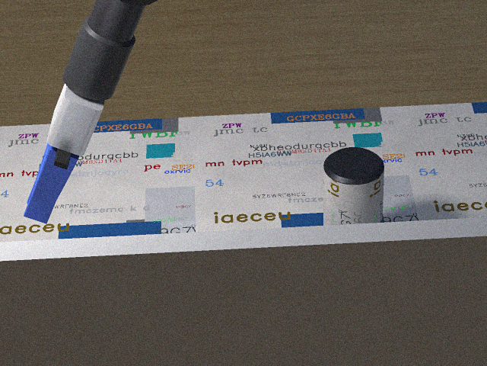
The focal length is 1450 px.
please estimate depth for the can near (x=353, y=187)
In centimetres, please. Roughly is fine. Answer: 156 cm
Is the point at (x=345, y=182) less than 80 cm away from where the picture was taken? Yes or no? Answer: no
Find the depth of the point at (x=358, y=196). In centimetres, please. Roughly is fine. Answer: 156 cm
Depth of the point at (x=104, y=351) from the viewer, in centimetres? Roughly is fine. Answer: 103 cm
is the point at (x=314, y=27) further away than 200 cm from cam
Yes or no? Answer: yes
